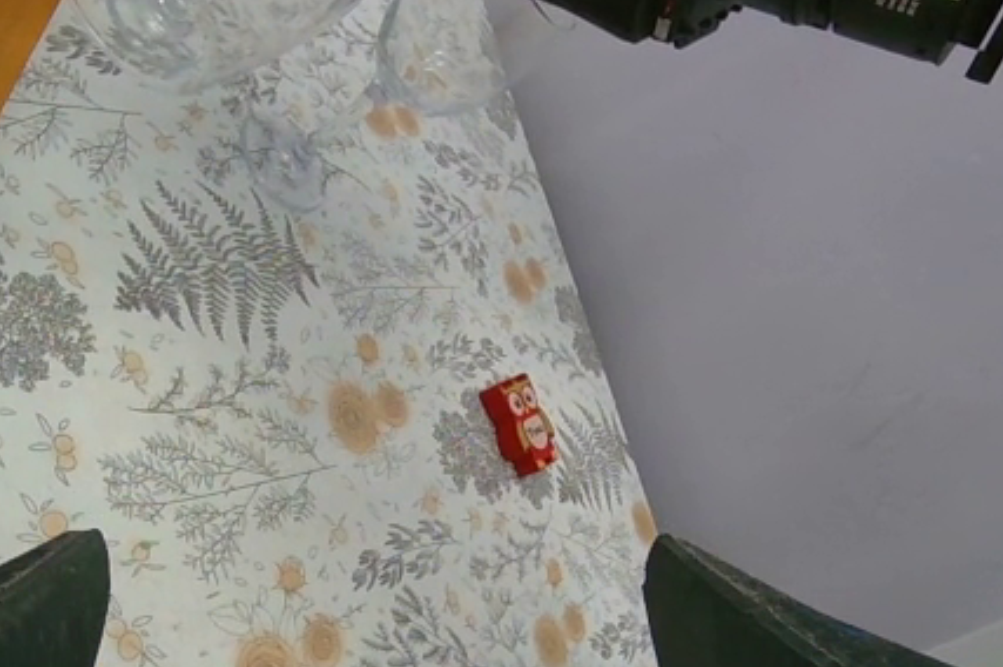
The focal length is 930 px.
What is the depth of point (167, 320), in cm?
46.6
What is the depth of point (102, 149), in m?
0.47
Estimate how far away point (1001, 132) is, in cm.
69.4
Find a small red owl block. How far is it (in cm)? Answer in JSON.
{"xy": [527, 435], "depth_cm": 66.6}
